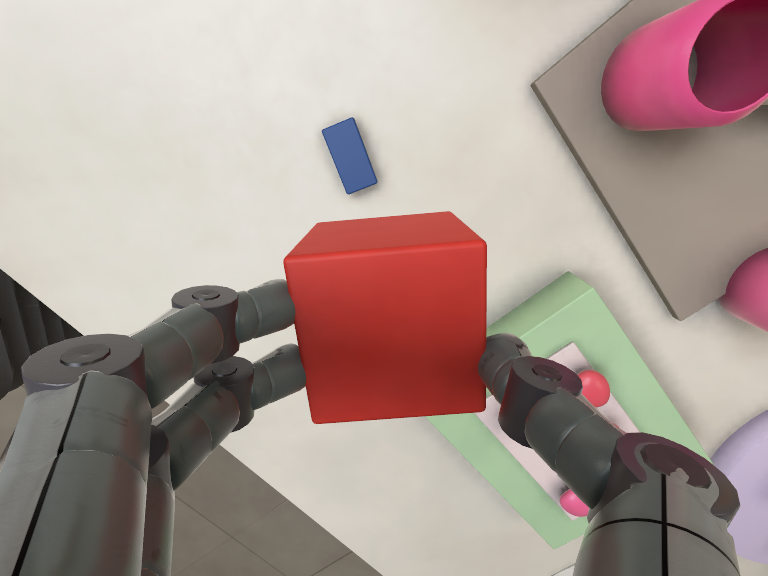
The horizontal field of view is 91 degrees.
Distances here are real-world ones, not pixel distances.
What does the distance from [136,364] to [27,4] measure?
50.1cm

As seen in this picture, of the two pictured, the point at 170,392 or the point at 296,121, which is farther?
the point at 296,121

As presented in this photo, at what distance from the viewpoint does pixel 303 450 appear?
549 mm

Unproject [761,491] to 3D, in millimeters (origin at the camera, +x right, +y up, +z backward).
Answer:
(537, -290, -540)

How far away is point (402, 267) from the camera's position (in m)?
0.111

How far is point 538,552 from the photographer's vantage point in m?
0.628

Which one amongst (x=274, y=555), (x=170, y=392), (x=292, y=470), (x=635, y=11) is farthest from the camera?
(x=274, y=555)

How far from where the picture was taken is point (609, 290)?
46.8 centimetres

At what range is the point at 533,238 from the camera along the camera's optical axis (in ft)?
1.457

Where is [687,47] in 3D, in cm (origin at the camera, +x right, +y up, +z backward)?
(22.3, 17.7, -27.9)

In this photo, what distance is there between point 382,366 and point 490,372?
1.32 inches

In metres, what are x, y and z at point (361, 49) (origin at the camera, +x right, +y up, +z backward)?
(-0.022, 0.236, -0.376)

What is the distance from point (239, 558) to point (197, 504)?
0.346 m

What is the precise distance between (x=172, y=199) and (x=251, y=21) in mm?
201

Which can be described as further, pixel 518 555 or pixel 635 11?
pixel 518 555

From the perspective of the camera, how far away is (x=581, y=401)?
0.311 ft

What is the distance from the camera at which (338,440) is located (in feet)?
1.784

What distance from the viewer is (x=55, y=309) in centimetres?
46.9

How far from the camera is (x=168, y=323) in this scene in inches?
3.33

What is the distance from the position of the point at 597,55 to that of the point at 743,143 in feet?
0.612

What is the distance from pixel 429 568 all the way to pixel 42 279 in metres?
0.709

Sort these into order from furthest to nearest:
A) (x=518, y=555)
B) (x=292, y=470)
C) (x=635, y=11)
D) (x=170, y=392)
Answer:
(x=518, y=555) → (x=292, y=470) → (x=635, y=11) → (x=170, y=392)

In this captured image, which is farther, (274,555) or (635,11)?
(274,555)
